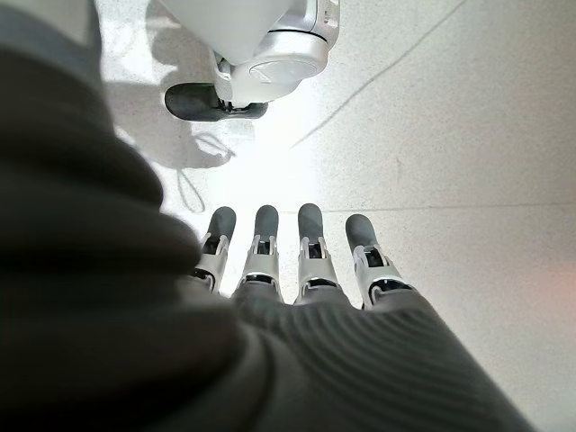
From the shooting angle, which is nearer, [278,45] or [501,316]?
[278,45]

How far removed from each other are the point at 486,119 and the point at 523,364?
25.66 inches

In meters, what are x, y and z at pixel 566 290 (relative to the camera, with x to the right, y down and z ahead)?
(0.812, 0.193, 0.693)

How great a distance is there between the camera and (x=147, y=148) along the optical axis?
0.491m

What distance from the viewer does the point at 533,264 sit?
2.173 feet

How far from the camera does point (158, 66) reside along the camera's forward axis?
0.473 m

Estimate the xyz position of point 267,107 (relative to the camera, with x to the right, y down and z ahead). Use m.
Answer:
(0.006, -0.211, 0.509)

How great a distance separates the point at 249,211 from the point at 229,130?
163 mm

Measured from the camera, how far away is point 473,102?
1.924 feet

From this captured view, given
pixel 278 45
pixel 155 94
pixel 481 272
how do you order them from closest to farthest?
1. pixel 278 45
2. pixel 155 94
3. pixel 481 272

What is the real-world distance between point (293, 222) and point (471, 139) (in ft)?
1.450

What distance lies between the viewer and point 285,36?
22.6cm

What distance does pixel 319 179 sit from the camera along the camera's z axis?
21.58 inches

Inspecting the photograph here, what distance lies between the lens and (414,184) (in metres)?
0.582

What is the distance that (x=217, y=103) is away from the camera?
0.457m

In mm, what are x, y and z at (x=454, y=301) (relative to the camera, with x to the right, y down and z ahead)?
(452, 199, 637)

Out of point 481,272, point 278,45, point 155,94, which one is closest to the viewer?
point 278,45

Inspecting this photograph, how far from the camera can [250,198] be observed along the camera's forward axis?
0.535m

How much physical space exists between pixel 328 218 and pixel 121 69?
1.554 feet

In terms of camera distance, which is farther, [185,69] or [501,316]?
[501,316]

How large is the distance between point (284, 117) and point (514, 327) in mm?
784

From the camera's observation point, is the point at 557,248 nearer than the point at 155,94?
No

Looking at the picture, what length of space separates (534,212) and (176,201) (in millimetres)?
839
